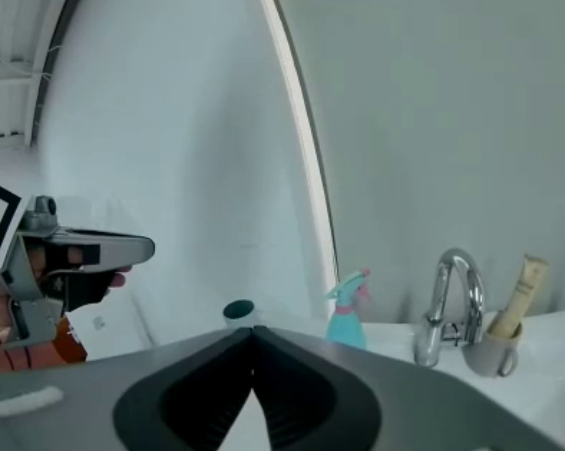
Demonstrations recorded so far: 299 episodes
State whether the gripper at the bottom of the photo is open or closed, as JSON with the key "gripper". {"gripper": "closed"}
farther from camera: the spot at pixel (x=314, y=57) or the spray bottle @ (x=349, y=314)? The spot at pixel (x=314, y=57) lies farther out.
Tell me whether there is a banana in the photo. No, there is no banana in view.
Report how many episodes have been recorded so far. 299 episodes
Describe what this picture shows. A wide-angle view over a dark gripper shows a white counter with a teal and pink spray bottle, a chrome faucet and a mug holding a beige object, while a hand holds another gripper-like device at the left.
